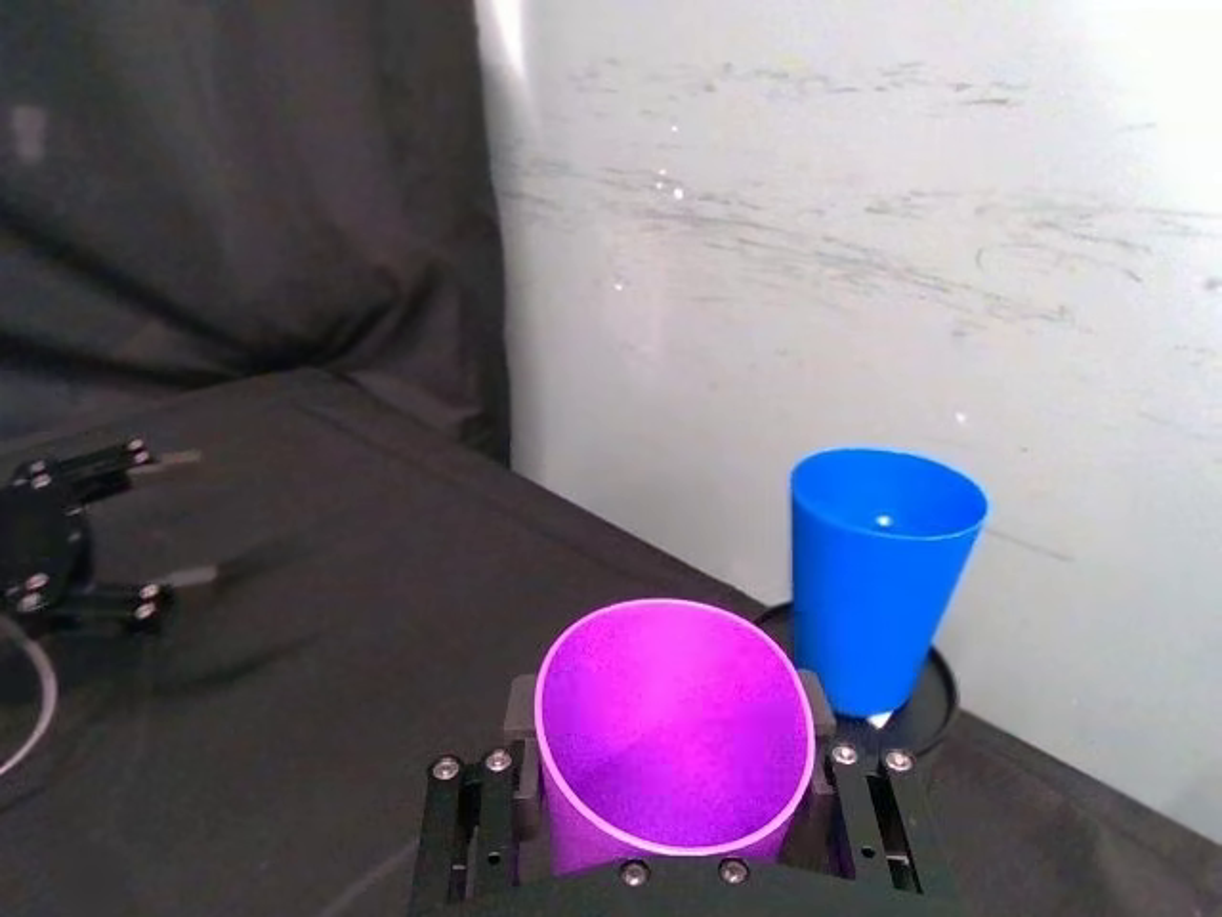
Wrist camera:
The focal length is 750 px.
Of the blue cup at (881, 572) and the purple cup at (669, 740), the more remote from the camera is the blue cup.
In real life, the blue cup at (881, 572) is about 9.4 cm long.
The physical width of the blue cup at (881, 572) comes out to 5.2 cm.
